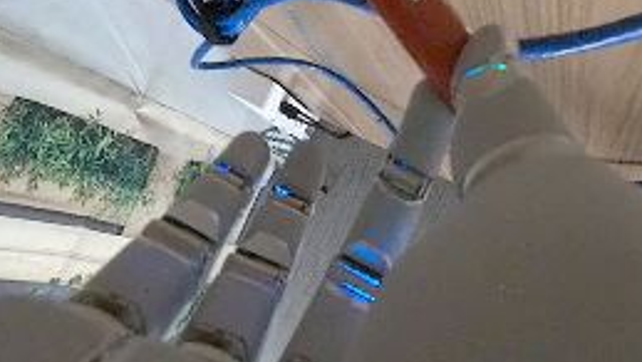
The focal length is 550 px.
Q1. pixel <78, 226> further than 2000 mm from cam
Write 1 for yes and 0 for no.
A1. 0

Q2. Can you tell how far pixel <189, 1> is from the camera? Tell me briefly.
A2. Roughly 400 mm from the viewpoint.

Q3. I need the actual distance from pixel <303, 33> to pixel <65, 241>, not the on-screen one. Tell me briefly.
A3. approx 461 mm

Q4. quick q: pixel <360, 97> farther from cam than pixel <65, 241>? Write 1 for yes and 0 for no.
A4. 0

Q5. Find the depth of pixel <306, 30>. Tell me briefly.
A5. Looks like 533 mm.

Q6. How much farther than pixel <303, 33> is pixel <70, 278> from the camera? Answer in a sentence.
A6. It's 279 mm deeper.

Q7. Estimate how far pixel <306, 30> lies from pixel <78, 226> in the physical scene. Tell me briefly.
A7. Somewhere around 455 mm.

